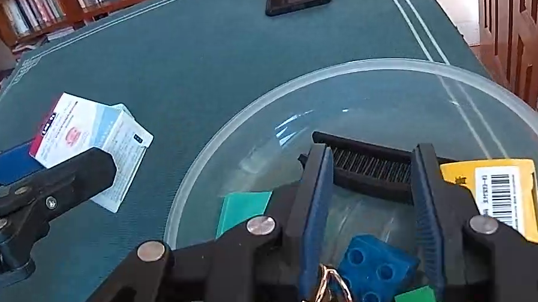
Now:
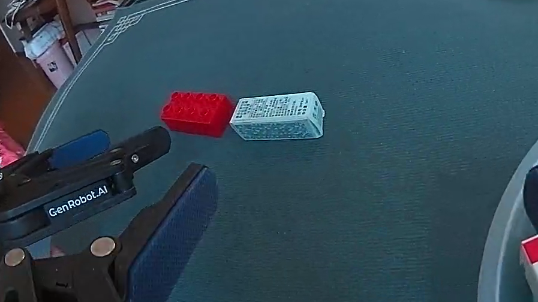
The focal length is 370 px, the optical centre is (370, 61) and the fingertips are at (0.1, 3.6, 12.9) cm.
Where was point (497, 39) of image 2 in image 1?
[265, 52]
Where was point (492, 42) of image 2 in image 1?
[260, 55]
